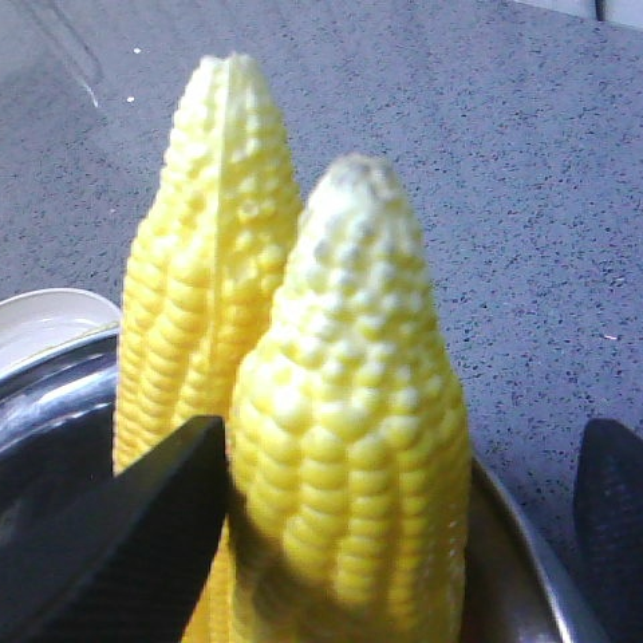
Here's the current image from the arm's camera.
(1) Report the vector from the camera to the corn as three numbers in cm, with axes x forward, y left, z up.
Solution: 9.6, 0.9, -2.0
